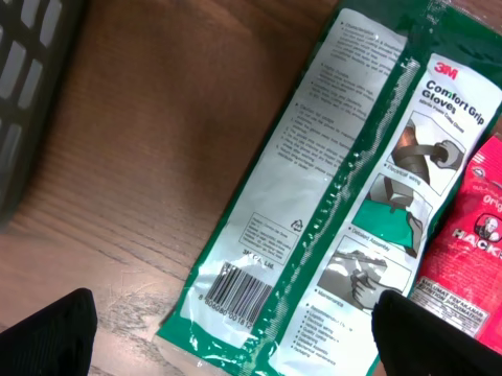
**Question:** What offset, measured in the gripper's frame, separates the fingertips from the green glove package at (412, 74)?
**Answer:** right by 12.3cm, up by 4.1cm, forward by 17.0cm

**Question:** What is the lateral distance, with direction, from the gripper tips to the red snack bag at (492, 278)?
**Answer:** right by 16.5cm

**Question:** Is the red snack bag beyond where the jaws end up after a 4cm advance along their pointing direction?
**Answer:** yes

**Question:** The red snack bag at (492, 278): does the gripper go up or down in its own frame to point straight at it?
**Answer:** down

